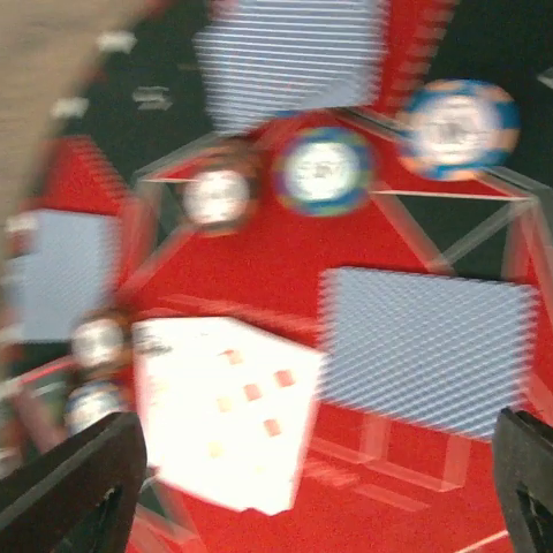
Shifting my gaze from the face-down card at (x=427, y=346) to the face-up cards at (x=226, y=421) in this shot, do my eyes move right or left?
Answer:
Left
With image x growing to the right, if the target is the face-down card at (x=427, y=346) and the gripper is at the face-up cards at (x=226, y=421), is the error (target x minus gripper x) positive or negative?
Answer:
Positive
